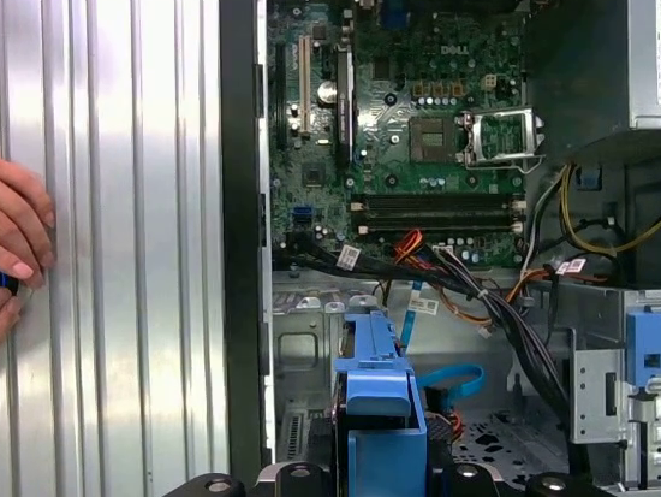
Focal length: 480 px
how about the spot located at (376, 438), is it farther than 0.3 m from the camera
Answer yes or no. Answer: no
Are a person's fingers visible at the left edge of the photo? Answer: Yes, some fingers can be seen at the left edge.
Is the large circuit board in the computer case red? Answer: No, the circuit board is green.
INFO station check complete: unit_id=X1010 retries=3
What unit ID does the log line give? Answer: The unit ID in the log line is X1010.
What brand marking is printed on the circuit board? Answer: Dell
